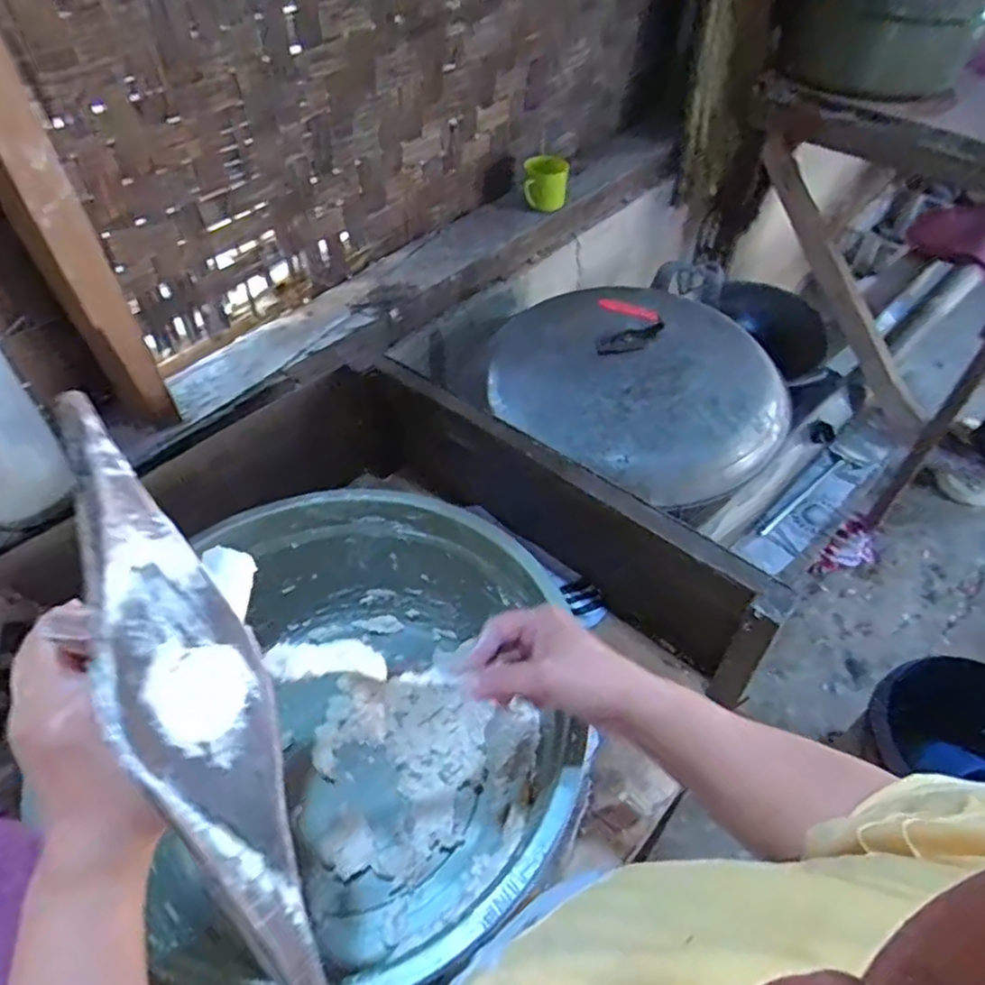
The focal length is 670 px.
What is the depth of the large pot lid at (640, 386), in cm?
91.9
